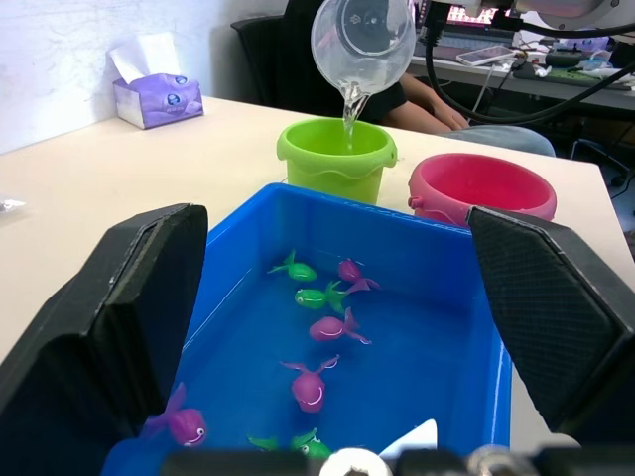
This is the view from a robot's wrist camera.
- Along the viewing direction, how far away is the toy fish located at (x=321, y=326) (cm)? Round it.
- 27 centimeters
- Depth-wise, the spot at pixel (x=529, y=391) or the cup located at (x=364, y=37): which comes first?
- the spot at pixel (x=529, y=391)
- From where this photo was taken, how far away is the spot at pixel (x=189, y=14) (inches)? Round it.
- 32 inches
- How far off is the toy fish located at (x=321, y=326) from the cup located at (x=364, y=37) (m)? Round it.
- 0.28 meters
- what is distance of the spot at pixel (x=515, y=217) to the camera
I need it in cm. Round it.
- 8 centimeters
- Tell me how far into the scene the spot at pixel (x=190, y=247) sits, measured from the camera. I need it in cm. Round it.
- 8 centimeters
